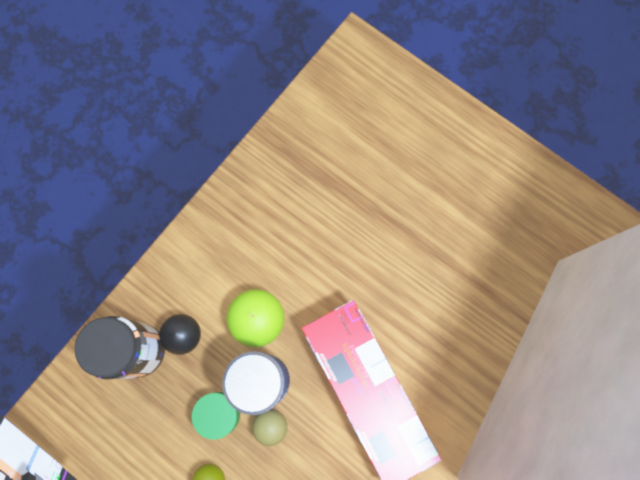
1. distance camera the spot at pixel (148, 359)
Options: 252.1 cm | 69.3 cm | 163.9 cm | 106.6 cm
69.3 cm
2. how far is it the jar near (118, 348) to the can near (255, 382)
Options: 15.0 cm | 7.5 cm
15.0 cm
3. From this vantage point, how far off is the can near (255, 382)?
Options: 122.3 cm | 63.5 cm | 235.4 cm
63.5 cm
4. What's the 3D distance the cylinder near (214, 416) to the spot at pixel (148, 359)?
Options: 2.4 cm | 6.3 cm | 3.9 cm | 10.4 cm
10.4 cm
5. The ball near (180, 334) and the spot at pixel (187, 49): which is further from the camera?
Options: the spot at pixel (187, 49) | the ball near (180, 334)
the spot at pixel (187, 49)
